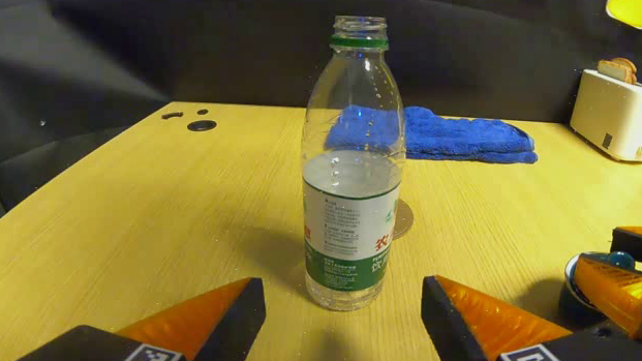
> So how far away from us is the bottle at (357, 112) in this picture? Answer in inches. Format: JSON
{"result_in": 6.6}
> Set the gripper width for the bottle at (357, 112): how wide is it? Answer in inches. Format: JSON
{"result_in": 2.3}
